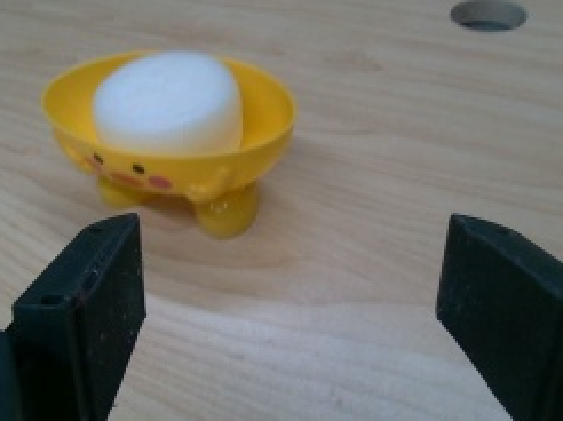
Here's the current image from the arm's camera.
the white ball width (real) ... 6.3cm
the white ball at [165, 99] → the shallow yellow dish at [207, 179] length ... 3.8cm
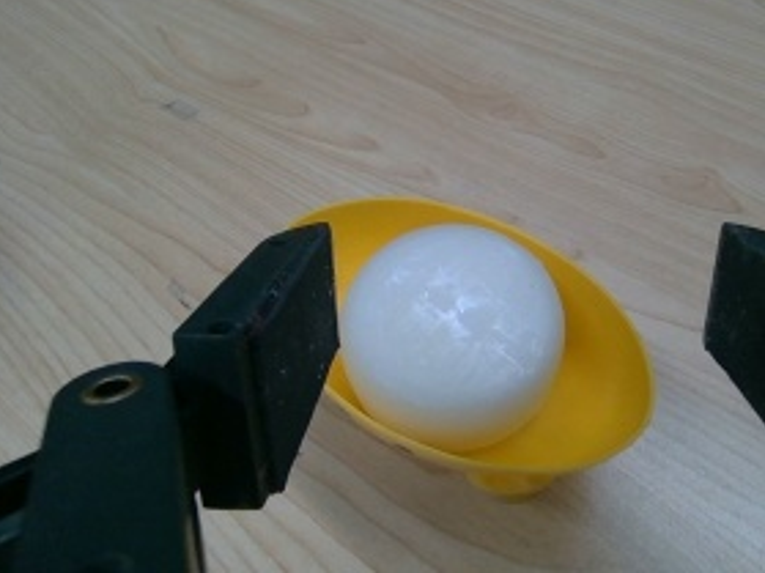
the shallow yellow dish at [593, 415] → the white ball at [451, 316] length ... 5.2cm
